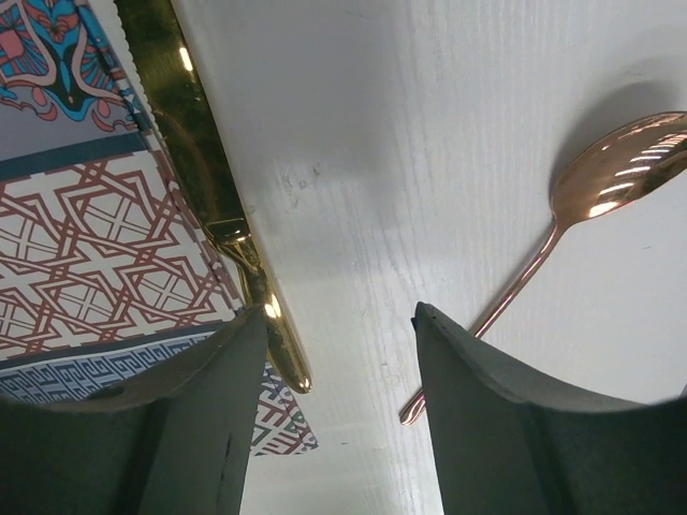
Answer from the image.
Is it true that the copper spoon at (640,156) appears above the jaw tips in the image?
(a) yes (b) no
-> (a) yes
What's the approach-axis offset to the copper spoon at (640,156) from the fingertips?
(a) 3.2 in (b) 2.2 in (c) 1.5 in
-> (c) 1.5 in
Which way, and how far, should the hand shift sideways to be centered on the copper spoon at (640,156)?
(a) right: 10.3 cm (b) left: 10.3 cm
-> (a) right: 10.3 cm
